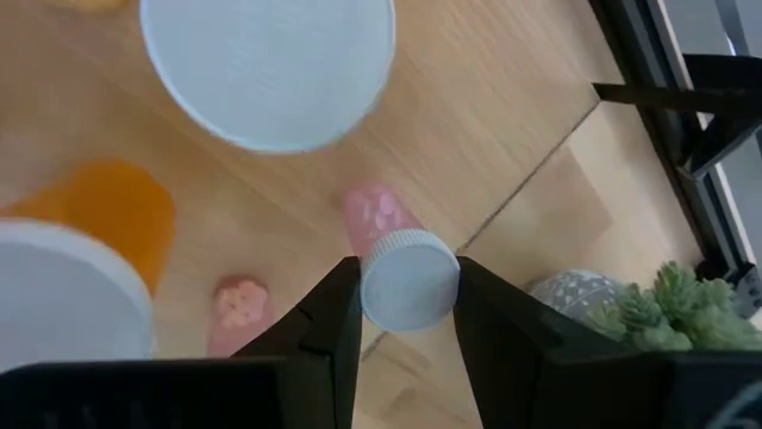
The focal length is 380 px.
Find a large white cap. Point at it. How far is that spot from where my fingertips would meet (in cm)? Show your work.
Where the fingertips would meet: pixel (418, 279), depth ≈ 10.9 cm
Large white cap: pixel (411, 267), depth ≈ 9.2 cm
Forward = object depth - fingertip depth = 9.2 - 10.9 = -1.7 cm
Right of the fingertips ≈ -0.3 cm
Down from the fingertips ≈ -0.6 cm
Distance = sqrt(forward^2 + right^2 + down^2) = sqrt((-1.7)^2 + (-0.3)^2 + (-0.6)^2) = 1.8 cm
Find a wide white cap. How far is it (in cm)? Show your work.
Position in the image: (274, 66)
Opposite edges: (160, 76), (386, 76)
Apparent size = 386 - 160 = 226 px
Real size ≈ 4.1 cm
Distance = focal length * real size / apparent size = 380 * 4.1 / 226 = 6.9 cm
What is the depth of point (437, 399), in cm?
27.7
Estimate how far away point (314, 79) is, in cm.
7.2
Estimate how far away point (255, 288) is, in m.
0.153
